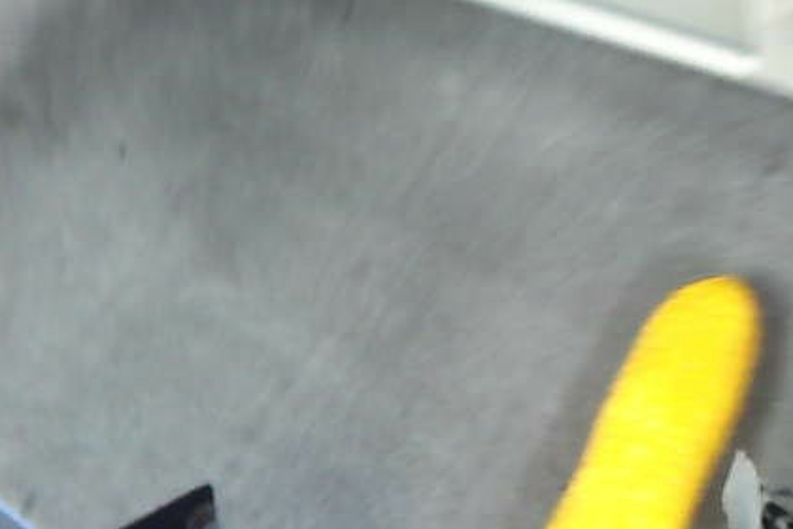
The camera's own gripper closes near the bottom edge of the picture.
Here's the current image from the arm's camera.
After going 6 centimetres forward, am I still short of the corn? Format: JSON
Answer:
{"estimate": true}
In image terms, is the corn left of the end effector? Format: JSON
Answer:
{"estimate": false}
